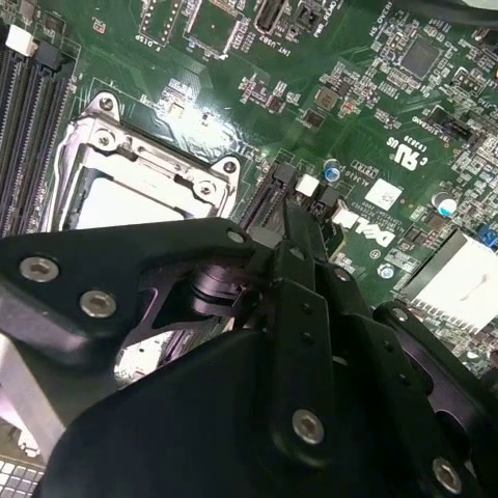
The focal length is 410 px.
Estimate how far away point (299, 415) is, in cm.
6.6
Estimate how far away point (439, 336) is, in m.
0.230
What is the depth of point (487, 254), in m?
0.192
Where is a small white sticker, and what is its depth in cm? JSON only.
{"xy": [384, 194], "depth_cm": 18.6}
